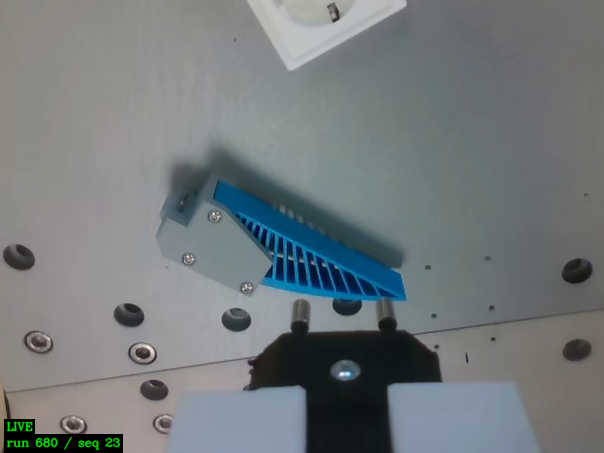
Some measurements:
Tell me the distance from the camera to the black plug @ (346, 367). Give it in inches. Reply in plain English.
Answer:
4.6 inches or so.
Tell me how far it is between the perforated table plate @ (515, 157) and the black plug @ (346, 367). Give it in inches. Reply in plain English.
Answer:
I get 12.2 inches.
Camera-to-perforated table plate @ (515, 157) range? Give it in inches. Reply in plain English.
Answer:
15.6 inches.
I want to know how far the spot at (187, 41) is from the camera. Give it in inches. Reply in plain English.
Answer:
The spot at (187, 41) sits about 14.5 inches away.
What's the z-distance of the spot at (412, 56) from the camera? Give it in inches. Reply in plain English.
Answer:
About 14.6 inches from the camera.
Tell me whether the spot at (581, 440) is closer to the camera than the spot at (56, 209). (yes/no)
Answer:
No
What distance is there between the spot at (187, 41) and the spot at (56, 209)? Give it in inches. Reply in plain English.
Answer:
5.0 inches or so.
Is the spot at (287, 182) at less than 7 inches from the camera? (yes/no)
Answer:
No
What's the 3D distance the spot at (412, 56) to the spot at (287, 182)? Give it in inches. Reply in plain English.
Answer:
Straight line: 3.9 inches.
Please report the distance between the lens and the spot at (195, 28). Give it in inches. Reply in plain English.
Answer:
I'd say 14.4 inches.
